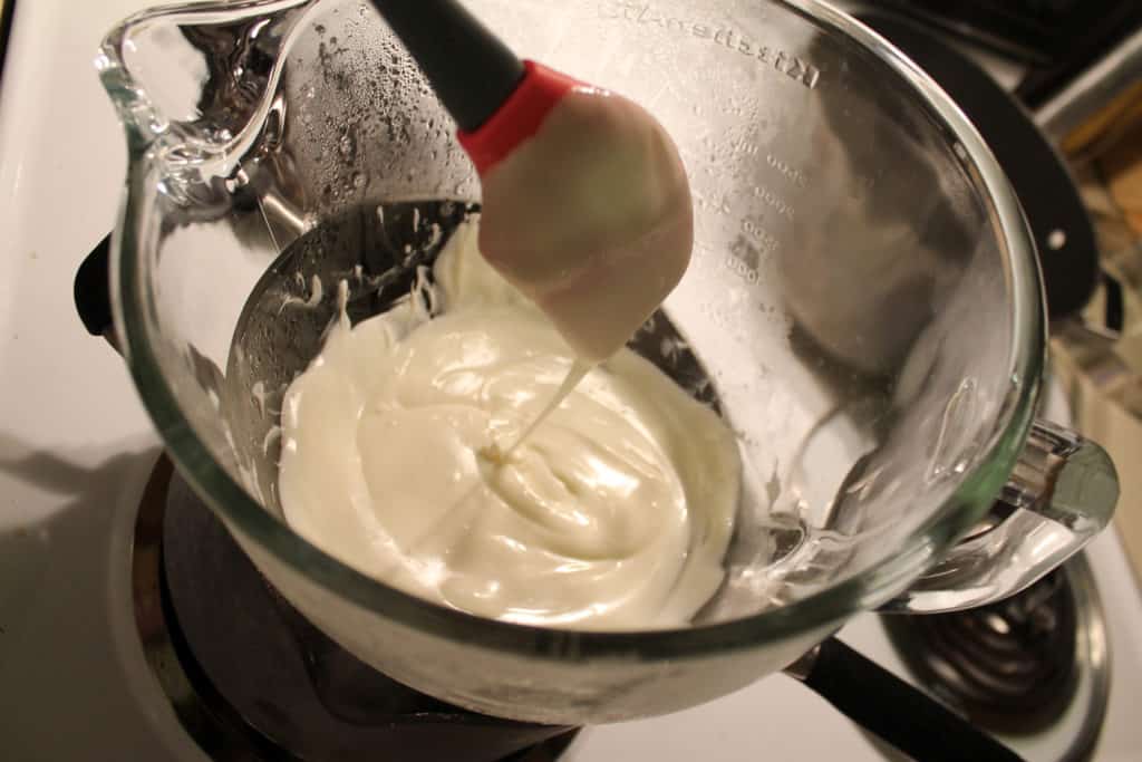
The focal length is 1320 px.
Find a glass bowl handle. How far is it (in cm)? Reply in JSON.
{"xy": [1025, 526], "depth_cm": 32.4}
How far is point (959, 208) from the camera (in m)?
0.348
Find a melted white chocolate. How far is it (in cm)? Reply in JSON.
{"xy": [530, 509], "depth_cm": 38.4}
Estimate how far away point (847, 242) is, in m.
0.390
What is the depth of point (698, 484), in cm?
41.3
